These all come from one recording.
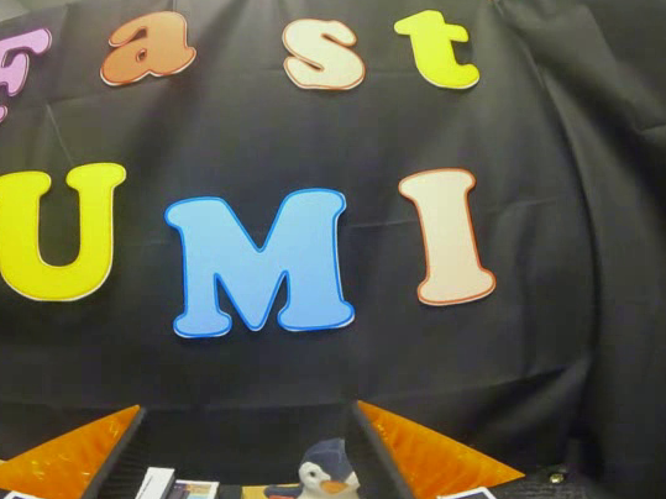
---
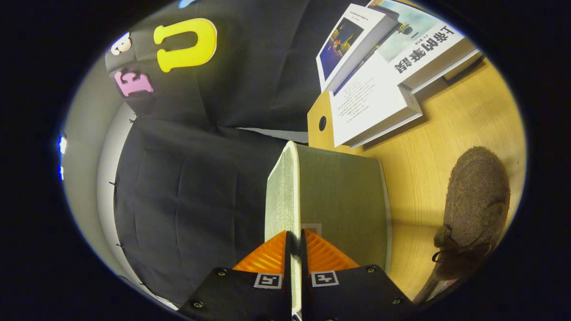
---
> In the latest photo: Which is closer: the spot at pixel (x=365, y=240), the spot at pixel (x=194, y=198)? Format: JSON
{"value": "spot at pixel (x=365, y=240)"}
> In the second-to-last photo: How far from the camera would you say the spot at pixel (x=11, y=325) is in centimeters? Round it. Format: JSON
{"value_cm": 64}
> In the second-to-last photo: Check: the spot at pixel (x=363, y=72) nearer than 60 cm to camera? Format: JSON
{"value": false}
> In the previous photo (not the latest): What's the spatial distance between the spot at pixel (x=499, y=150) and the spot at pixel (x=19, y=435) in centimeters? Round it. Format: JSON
{"value_cm": 131}
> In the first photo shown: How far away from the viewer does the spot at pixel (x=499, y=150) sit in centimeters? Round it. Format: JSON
{"value_cm": 85}
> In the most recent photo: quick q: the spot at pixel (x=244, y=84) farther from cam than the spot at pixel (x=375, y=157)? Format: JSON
{"value": true}
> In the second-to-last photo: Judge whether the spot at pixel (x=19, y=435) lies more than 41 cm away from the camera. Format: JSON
{"value": true}
